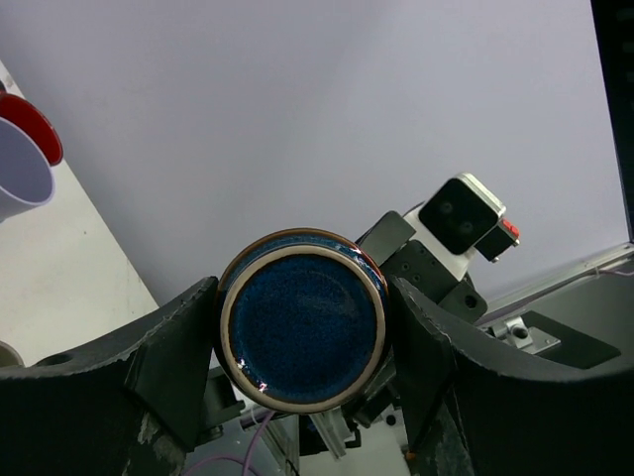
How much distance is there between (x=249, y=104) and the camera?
0.691 meters

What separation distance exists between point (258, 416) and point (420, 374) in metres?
0.885

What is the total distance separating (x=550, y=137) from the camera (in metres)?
0.742

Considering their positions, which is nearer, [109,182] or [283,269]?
[283,269]

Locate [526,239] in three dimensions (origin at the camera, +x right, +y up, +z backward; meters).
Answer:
(0.426, 0.003, -0.804)

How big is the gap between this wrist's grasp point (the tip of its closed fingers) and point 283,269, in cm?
3.3

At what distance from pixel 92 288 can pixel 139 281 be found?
13.5 centimetres

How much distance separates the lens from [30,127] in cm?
48.2

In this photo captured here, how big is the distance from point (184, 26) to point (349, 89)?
299mm

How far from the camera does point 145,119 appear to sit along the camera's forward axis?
68.3 centimetres

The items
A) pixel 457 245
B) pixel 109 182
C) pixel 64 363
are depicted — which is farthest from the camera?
pixel 109 182

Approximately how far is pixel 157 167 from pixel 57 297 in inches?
11.86

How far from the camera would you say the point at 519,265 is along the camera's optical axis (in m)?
0.821

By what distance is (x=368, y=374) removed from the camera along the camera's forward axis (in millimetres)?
120

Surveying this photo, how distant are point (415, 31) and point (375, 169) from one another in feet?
0.811

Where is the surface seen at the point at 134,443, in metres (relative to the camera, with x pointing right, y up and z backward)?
(-0.041, -0.043, -0.082)

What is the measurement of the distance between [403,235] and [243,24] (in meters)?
0.580

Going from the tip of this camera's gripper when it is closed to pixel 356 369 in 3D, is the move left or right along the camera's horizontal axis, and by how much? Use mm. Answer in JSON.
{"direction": "right", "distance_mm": 18}

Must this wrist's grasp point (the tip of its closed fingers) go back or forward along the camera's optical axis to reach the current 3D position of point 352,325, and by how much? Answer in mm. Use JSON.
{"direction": "back", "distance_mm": 27}

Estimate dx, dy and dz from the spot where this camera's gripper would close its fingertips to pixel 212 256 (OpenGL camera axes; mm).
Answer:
(-212, -6, -619)

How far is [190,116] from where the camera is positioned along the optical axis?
27.11 inches

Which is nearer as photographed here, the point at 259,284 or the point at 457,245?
the point at 259,284

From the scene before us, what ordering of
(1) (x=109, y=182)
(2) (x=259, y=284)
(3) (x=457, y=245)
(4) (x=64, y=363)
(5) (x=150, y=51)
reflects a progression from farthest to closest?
(1) (x=109, y=182)
(5) (x=150, y=51)
(3) (x=457, y=245)
(2) (x=259, y=284)
(4) (x=64, y=363)

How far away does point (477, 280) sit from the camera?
2.705 ft

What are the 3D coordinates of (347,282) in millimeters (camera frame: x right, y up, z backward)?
(7, -13, -121)

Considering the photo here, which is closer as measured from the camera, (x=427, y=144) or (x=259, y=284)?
(x=259, y=284)

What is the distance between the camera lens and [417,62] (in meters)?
0.687
